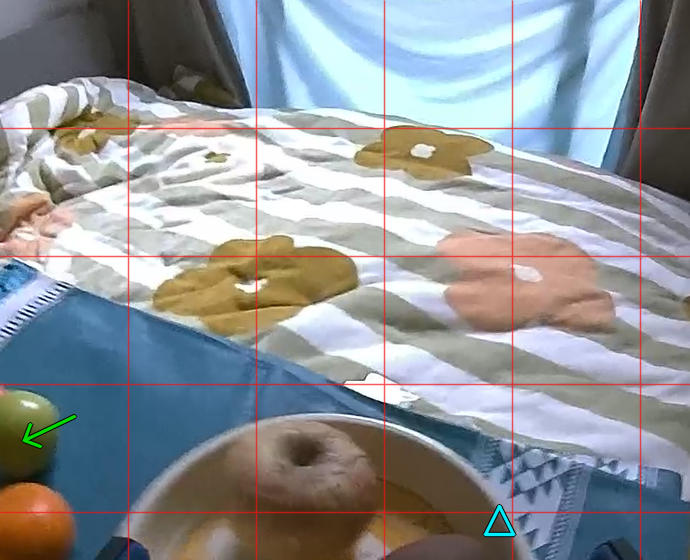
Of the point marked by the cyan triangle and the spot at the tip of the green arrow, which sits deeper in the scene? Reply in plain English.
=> Comparing how far the point marked by the cyan triangle and the spot at the tip of the green arrow are from the camera, the farther is the spot at the tip of the green arrow.
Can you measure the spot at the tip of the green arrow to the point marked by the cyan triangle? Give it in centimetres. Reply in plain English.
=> From the spot at the tip of the green arrow to the point marked by the cyan triangle it is 27.1 cm.
